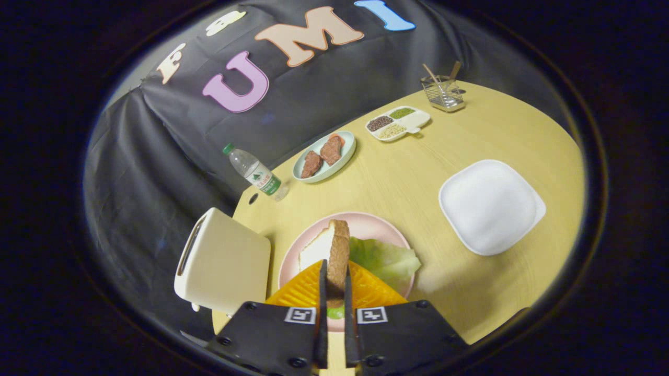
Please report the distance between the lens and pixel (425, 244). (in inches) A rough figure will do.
8 in
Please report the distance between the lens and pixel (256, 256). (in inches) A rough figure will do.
11 in
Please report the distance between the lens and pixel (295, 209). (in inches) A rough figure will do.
16 in
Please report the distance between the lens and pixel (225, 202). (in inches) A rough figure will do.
30 in
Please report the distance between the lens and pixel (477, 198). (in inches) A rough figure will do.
7 in
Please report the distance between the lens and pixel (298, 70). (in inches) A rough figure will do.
20 in
